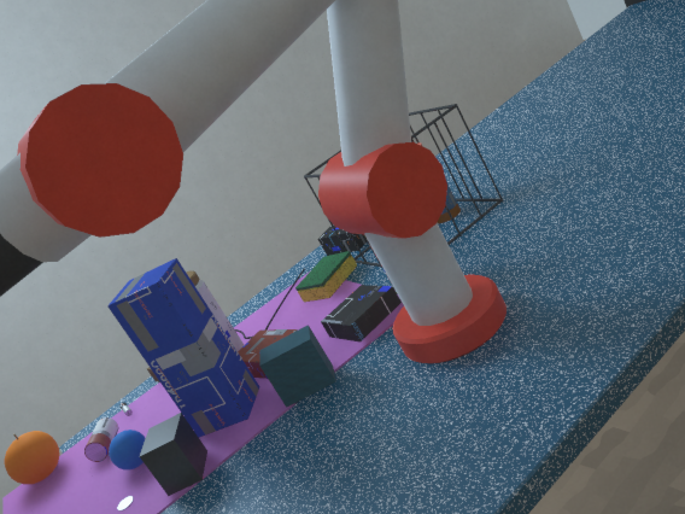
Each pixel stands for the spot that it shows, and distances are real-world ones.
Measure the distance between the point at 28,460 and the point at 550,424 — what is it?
744 mm

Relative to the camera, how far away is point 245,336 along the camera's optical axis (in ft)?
3.690

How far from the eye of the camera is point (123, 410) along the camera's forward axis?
3.562 ft

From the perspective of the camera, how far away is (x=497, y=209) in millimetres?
1080

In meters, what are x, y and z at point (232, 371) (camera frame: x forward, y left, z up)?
(0.893, 0.141, -0.145)

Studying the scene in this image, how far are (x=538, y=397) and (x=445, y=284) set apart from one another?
168 mm

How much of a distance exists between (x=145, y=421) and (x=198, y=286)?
0.715 feet

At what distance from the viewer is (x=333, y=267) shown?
3.659 ft

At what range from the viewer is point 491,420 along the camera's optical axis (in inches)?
26.11

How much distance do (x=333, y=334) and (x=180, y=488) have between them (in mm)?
279

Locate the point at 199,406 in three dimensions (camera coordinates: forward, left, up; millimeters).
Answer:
(884, 181, -188)

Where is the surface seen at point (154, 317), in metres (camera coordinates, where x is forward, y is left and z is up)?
(0.836, 0.226, -0.073)

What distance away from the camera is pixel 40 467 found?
3.281 ft

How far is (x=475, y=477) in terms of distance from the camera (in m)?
0.610

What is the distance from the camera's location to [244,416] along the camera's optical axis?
88.3cm

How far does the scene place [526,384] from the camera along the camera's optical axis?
684mm

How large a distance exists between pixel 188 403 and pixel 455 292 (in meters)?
0.365
